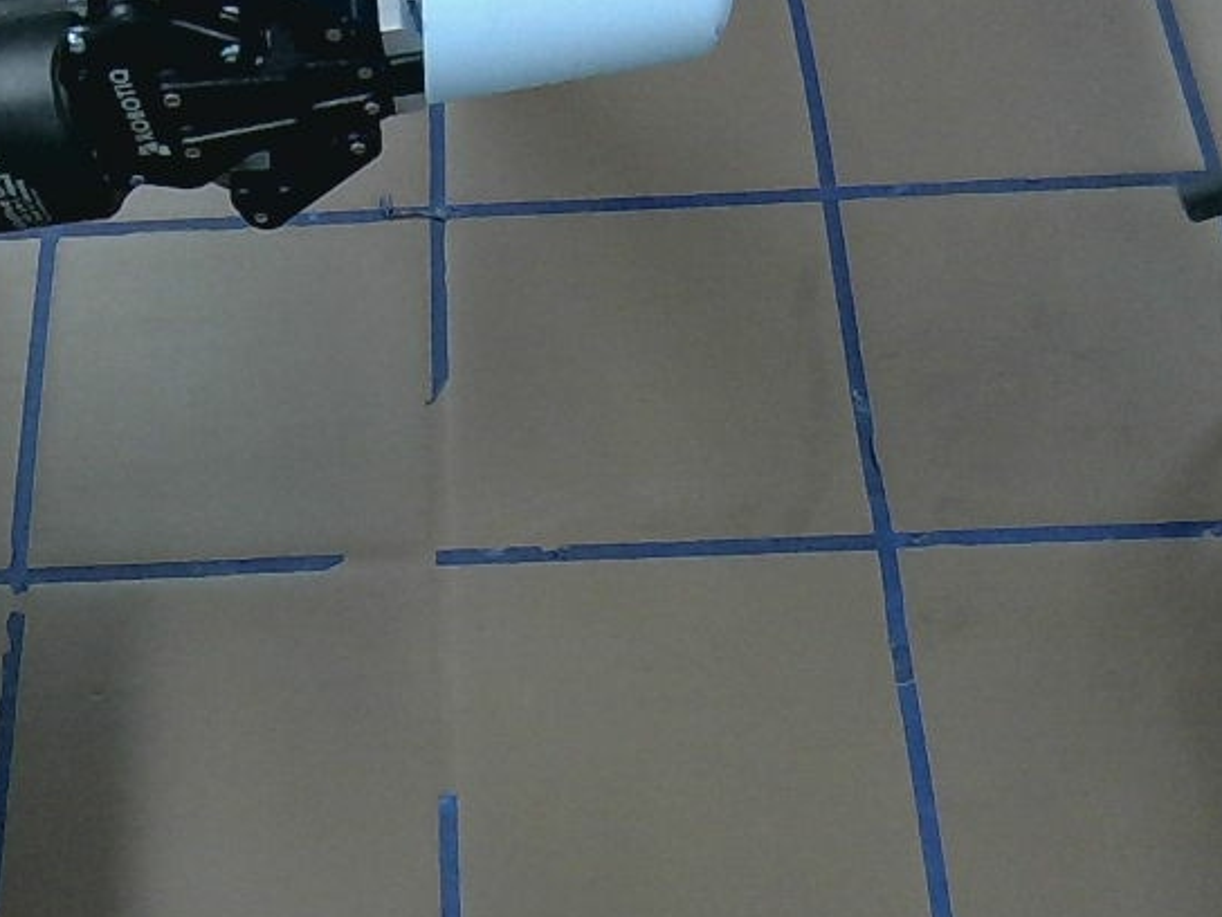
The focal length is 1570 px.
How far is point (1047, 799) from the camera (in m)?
0.81
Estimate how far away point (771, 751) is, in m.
0.83
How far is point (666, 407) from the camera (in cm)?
91.6
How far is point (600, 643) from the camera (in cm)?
86.1
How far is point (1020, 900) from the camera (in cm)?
78.9
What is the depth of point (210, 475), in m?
0.91
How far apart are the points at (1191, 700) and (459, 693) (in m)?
0.39
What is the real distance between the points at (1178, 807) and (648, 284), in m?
0.41
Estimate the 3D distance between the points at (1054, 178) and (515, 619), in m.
0.44
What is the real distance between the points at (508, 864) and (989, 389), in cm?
39.6
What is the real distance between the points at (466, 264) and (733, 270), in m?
0.16
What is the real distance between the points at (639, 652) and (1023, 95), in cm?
45.6
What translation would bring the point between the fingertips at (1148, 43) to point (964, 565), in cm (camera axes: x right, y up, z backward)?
10.3, -13.8, -43.4
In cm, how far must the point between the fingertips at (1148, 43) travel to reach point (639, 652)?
47.1
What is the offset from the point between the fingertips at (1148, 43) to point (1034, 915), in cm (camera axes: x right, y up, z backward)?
10.9, -31.4, -35.2
